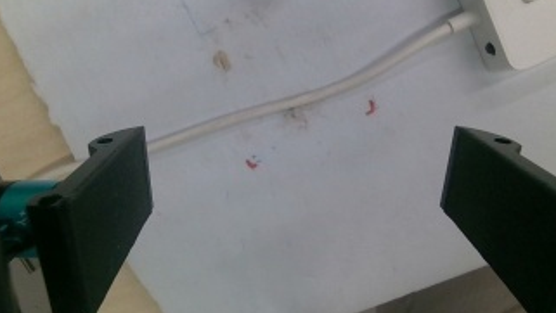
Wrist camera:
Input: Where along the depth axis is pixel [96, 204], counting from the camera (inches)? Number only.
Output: 2.9
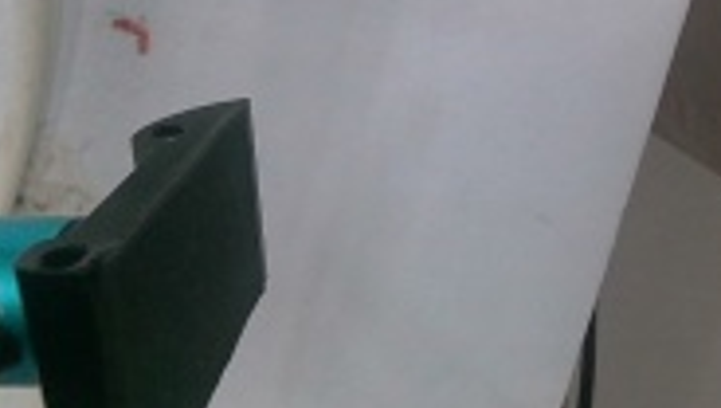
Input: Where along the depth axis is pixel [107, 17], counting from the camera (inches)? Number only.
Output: 8.9
